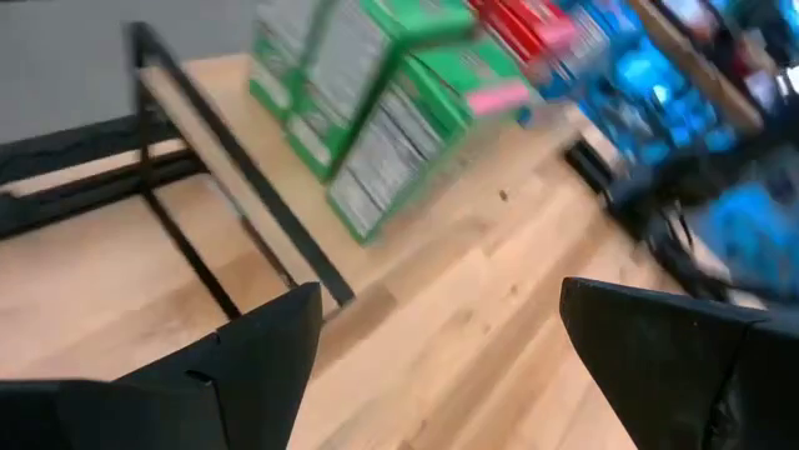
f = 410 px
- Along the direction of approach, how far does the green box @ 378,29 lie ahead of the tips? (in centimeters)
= 10.9
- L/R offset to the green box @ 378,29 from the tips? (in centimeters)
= left 2.2
